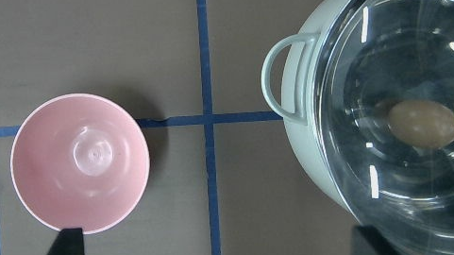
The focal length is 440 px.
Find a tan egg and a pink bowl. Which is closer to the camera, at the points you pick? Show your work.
Tan egg: pixel (425, 124), depth: about 37.6 cm
Pink bowl: pixel (78, 154), depth: about 46.4 cm
Depths: 37.6 < 46.4
Answer: tan egg
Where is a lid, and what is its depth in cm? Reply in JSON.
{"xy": [401, 56], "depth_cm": 40.0}
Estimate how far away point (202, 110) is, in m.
0.47
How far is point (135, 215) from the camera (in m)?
0.47
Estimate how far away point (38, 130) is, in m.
0.44
